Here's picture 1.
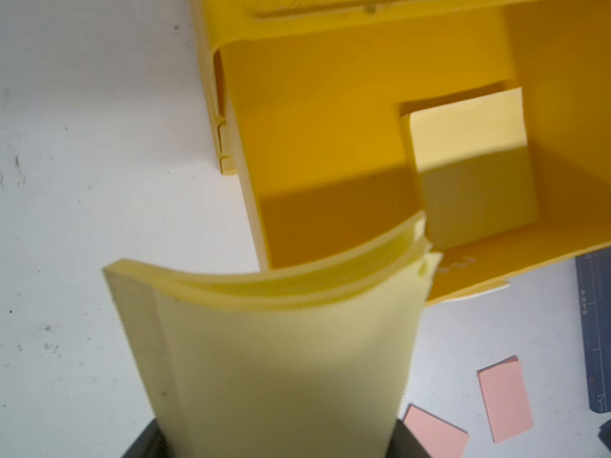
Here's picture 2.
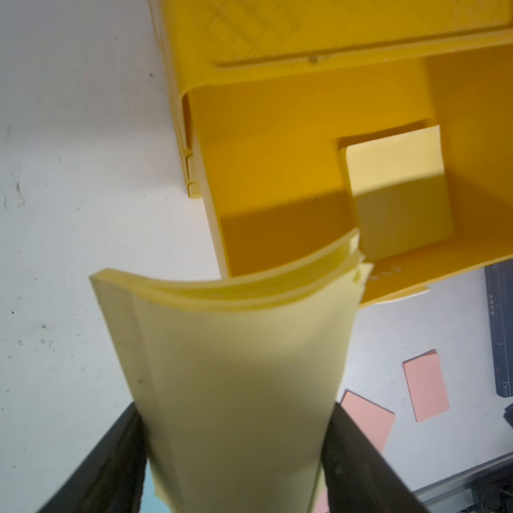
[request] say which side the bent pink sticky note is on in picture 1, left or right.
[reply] Right
